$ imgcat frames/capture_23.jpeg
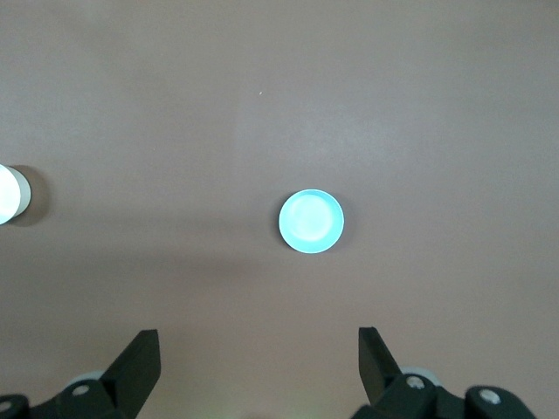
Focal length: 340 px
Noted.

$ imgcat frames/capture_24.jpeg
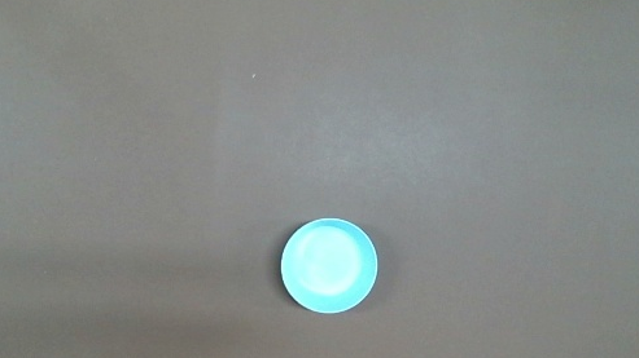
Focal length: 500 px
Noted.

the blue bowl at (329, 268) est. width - 0.124 m
